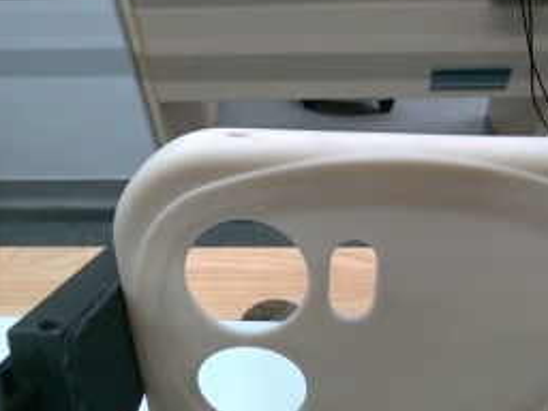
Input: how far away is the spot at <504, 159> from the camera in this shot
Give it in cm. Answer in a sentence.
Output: The spot at <504, 159> has a depth from the camera of 6 cm.
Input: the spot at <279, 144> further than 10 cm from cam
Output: Nope
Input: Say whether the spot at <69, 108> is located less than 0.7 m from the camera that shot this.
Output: Nope
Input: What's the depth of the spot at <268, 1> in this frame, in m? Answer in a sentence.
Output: The estimated depth of the spot at <268, 1> from the camera is 1.20 m.
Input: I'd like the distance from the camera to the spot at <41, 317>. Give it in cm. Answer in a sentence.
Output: The camera sees the spot at <41, 317> at a depth of 7 cm.
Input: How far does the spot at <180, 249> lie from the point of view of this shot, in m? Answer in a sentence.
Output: From where the picture was taken, the spot at <180, 249> is about 0.07 m away.
